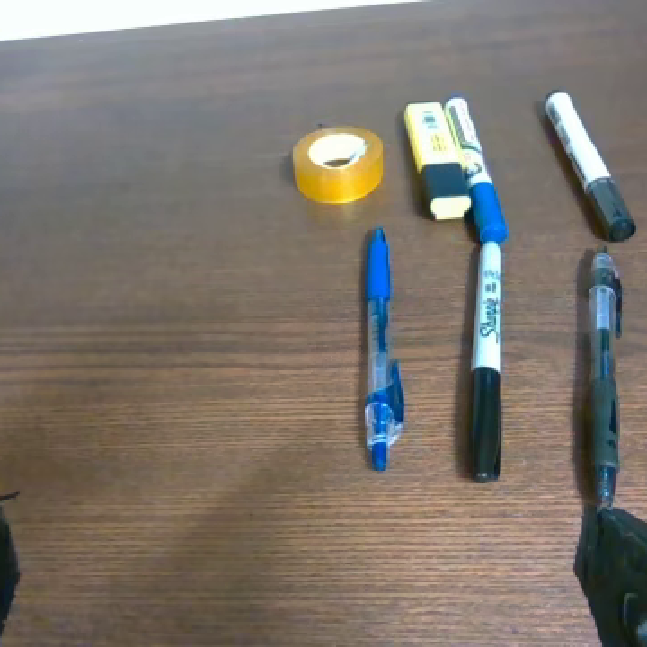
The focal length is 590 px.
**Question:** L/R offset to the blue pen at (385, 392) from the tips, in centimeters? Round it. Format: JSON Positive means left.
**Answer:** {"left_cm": -3}

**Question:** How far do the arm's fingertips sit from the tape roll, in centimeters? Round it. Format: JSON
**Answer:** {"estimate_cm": 30}

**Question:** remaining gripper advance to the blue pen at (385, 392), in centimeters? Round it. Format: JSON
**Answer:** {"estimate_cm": 14}

